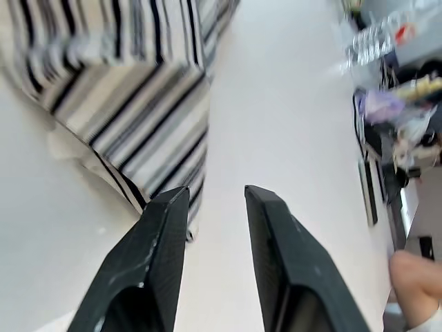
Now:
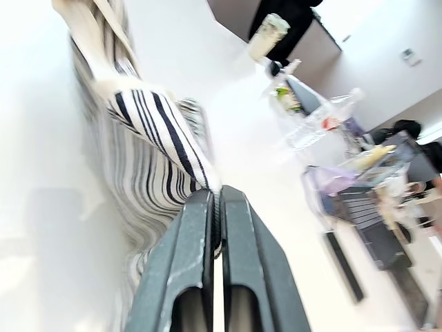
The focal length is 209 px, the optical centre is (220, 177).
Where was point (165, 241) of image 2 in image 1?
on the gripper
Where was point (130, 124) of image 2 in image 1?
moved
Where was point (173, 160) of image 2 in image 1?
moved
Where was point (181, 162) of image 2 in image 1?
moved
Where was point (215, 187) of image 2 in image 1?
moved
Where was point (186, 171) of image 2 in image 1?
moved
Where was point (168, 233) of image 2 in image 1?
on the gripper
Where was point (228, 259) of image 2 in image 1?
on the gripper
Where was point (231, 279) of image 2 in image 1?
on the gripper
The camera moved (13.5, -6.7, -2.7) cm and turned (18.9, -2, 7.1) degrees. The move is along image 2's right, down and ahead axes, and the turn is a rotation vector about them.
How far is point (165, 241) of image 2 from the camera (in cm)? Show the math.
Same point in image 1: it moves with the camera, so can't triangulate
Depth by eye ≈ 6.4 cm
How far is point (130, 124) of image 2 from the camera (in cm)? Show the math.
Same point in image 1: it moved, so can't triangulate
Depth by eye ≈ 10.1 cm
